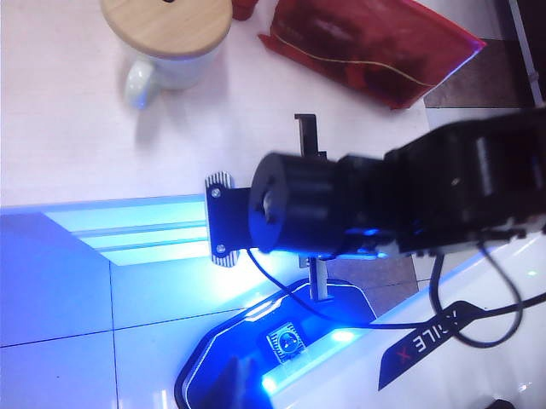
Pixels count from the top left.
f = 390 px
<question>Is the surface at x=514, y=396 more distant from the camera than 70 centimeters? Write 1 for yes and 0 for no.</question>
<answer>0</answer>
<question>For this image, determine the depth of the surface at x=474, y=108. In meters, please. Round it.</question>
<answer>1.50 meters</answer>
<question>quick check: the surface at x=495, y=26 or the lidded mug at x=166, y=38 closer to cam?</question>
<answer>The lidded mug at x=166, y=38</answer>
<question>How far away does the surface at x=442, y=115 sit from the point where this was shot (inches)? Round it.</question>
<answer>57 inches</answer>
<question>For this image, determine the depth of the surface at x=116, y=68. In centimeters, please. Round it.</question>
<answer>37 centimeters</answer>
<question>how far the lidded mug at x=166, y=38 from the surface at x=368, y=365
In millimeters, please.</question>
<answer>342 millimeters</answer>
